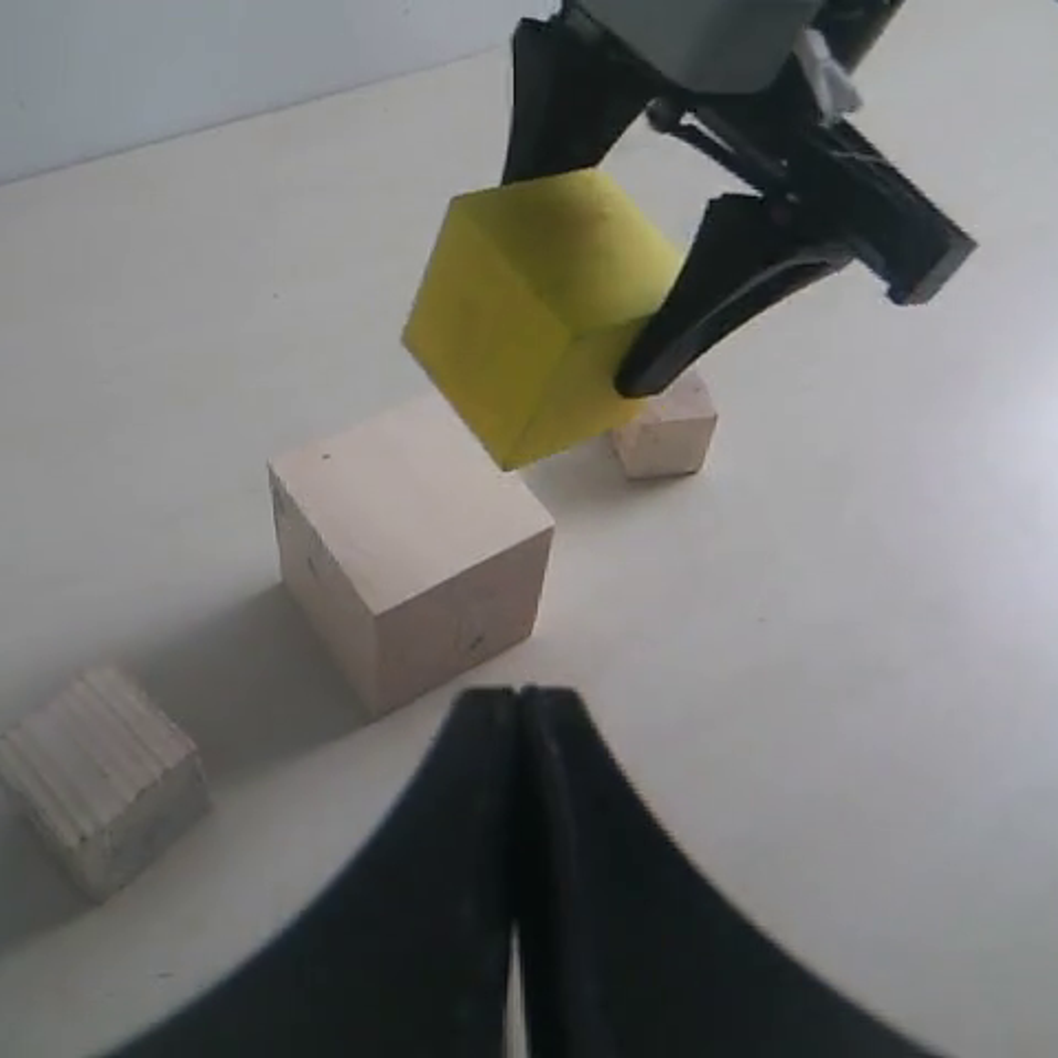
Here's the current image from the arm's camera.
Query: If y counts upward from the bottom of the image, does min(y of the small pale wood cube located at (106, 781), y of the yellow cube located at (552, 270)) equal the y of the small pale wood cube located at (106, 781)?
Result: yes
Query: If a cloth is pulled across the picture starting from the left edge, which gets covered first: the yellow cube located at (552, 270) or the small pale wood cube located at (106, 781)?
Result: the small pale wood cube
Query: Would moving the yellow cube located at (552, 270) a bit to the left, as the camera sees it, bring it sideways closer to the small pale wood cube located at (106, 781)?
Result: yes
